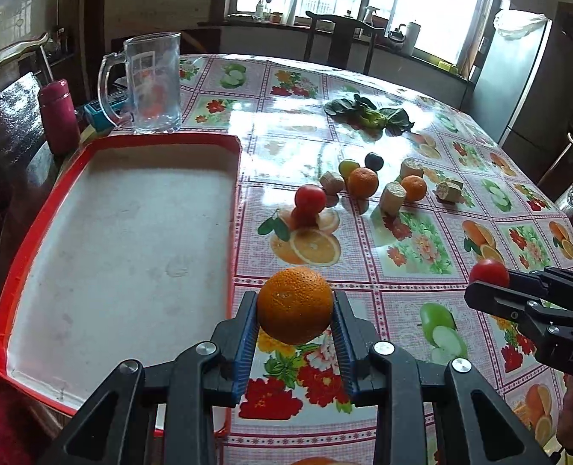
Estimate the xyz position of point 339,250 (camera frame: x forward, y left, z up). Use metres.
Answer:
(0.242, -0.050, -0.017)

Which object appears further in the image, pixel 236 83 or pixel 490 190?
pixel 236 83

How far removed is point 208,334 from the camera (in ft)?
0.562

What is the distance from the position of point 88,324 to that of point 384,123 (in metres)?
0.513

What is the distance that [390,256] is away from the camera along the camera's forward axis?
245 mm

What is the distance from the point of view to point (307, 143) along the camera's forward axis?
0.367 metres

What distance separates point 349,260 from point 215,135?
8.24 inches

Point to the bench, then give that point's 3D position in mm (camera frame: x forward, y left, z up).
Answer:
(392,292), at (217, -94, -54)

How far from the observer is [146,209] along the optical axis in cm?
23.8

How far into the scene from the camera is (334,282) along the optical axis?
217 mm

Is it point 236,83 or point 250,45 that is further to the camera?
point 250,45

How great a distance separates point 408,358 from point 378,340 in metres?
0.015

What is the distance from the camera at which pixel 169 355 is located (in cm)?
15.5

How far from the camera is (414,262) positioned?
9.63 inches

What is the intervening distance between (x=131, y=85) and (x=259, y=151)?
0.207m

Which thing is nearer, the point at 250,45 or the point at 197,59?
the point at 197,59

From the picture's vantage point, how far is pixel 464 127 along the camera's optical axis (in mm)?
516

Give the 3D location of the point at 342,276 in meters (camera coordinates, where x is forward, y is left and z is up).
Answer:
(0.221, -0.048, -0.038)
